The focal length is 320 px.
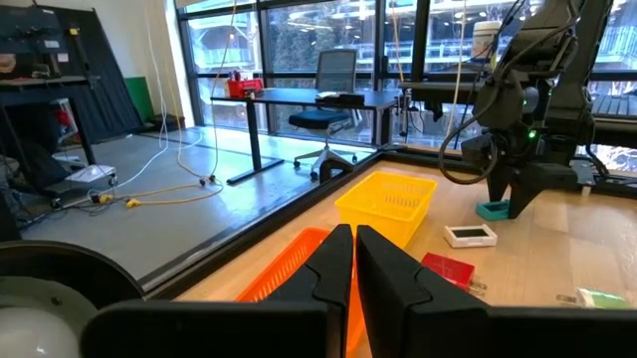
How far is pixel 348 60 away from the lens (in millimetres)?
3173

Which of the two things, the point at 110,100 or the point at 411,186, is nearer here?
the point at 411,186

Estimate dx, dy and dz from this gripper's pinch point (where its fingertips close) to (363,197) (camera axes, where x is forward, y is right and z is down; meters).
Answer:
(0.423, 0.060, 0.006)

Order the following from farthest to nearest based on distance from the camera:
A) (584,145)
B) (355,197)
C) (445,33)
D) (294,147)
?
(294,147) → (445,33) → (584,145) → (355,197)

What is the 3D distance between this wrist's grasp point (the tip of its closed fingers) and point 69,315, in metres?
0.159

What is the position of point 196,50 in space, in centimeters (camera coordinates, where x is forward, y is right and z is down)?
(446.9, -174.2, -184.7)

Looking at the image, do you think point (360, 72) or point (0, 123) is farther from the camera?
point (360, 72)

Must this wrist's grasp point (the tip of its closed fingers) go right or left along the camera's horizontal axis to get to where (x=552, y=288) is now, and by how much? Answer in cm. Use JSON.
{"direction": "right", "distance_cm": 25.4}

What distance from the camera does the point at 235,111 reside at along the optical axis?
4431 millimetres

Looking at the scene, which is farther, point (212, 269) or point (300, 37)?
point (300, 37)

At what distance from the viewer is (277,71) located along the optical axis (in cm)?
406.6

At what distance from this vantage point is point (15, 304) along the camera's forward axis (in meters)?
0.153

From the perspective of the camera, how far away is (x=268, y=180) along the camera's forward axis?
3020mm

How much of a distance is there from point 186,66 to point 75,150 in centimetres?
199.4

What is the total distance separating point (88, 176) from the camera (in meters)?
2.771

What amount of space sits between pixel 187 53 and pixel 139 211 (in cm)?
294.1

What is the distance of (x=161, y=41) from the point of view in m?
4.344

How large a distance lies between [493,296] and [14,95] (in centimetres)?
321.8

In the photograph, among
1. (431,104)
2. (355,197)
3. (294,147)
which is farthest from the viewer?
(294,147)

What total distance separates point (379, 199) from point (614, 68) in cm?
328.6

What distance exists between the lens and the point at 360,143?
3.704 meters

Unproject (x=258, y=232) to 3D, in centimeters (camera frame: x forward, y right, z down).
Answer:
(48.1, -9.4, 7.4)

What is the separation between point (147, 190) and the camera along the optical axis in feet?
9.424

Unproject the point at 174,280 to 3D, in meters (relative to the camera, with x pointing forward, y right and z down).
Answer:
(0.375, -0.172, 0.115)

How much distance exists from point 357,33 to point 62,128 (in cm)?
302.4

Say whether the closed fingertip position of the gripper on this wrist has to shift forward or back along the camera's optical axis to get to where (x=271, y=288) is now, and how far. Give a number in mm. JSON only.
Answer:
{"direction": "forward", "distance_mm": 213}

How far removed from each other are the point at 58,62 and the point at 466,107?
9.960 feet
